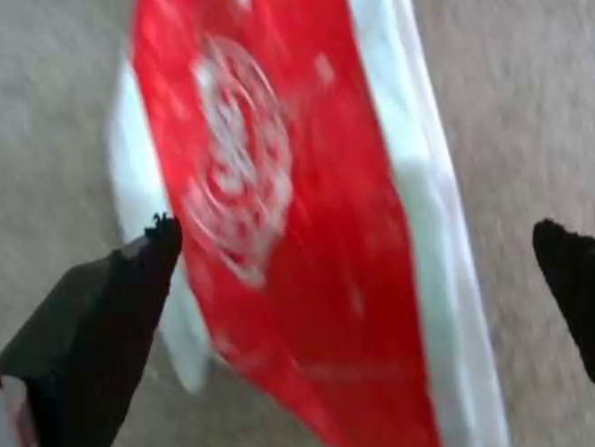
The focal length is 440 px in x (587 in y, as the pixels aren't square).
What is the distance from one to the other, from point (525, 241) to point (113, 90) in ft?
0.53

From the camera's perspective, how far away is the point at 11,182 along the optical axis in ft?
0.48

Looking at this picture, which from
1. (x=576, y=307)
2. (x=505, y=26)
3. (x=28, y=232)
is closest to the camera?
(x=576, y=307)

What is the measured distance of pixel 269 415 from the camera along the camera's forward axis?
0.498 ft

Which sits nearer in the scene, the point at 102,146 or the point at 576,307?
the point at 576,307

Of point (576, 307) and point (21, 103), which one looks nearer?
point (576, 307)

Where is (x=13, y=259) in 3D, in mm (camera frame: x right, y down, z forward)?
(-91, 9, 146)

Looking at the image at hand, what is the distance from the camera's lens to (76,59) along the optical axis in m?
0.15

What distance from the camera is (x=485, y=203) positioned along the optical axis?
0.557 feet

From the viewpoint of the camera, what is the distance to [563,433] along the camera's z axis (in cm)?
16.6

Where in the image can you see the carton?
(289, 206)

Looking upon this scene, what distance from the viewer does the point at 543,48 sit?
18.0cm

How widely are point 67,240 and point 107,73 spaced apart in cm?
4.5

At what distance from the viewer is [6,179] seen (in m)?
0.15

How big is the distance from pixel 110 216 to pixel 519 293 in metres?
0.15

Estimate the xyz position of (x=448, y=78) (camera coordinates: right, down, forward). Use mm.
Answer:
(61, -44, 172)

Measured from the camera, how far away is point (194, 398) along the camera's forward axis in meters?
0.15

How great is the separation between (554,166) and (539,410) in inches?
2.96
